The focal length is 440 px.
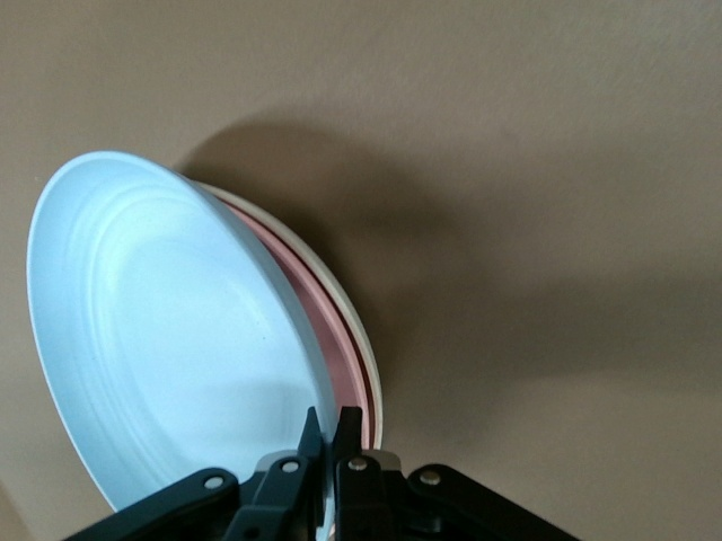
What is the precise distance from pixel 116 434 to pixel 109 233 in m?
0.117

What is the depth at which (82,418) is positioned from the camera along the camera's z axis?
240 millimetres

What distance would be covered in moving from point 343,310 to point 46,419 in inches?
12.55

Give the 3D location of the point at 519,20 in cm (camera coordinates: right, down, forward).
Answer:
(4.9, -7.9, 13.6)

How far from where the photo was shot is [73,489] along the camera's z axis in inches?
14.45

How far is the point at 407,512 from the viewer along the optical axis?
107 mm

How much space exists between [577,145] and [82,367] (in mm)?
265

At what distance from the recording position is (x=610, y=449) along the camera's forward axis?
0.165m

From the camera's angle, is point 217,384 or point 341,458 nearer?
point 341,458

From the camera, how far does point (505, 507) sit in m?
0.097

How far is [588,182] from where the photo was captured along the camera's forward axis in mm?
141

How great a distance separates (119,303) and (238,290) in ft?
0.270

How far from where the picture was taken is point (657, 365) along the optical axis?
15.1 cm

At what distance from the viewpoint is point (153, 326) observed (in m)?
0.229

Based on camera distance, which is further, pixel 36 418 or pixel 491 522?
pixel 36 418

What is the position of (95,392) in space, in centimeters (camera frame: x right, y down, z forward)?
(-15.2, 6.8, 24.4)

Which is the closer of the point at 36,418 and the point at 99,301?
the point at 99,301

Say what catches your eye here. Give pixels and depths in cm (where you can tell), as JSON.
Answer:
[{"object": "beige plate", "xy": [367, 360], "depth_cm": 17.9}, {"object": "blue plate", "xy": [168, 338], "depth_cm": 22.7}, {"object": "pink plate", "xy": [327, 338]}]
